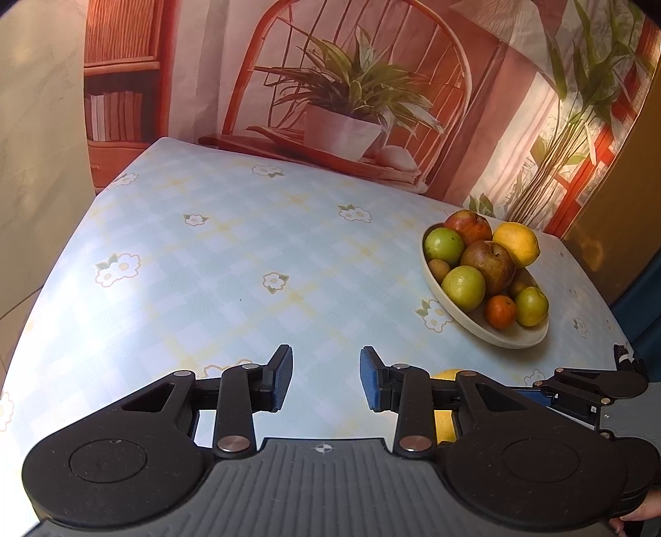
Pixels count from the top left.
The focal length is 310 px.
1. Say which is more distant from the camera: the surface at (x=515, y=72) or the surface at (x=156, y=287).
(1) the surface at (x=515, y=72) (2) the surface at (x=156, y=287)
1
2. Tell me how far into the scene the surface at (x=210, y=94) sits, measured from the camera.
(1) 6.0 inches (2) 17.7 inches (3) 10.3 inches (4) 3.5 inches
2
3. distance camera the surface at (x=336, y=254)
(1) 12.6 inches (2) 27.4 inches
1
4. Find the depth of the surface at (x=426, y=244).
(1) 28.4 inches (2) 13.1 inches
2
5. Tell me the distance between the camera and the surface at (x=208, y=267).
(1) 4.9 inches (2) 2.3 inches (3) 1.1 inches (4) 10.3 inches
4
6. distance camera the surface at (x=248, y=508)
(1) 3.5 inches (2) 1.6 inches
2
